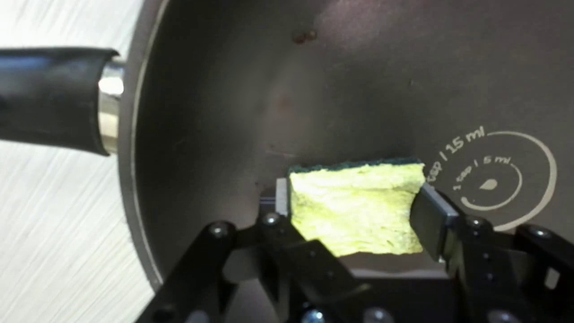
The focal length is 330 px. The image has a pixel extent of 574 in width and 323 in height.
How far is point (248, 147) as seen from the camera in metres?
0.173

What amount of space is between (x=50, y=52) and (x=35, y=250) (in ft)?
0.577

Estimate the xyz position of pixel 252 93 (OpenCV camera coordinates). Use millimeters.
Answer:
(-17, -33, 159)

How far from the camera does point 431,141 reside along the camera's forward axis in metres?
0.159

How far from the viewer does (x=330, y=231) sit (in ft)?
0.505

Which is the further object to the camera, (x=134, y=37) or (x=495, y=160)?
(x=495, y=160)

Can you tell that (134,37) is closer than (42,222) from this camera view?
Yes

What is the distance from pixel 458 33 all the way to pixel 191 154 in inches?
5.08

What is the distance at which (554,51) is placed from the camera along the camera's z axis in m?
0.135

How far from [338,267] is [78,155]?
0.565 ft

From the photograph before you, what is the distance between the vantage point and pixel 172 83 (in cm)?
13.0

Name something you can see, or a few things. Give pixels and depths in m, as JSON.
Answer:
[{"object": "yellow sponge", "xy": [358, 211], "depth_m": 0.152}, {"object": "dark pan", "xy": [215, 103], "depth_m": 0.157}, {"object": "pan handle", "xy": [51, 98], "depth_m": 0.123}]

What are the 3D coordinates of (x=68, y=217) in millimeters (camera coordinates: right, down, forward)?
(-143, 36, 216)

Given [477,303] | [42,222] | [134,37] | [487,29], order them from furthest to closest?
[42,222] → [487,29] → [134,37] → [477,303]

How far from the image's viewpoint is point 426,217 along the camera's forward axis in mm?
147

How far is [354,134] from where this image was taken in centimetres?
16.2

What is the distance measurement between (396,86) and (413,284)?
9.0 centimetres

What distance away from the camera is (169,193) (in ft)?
0.503
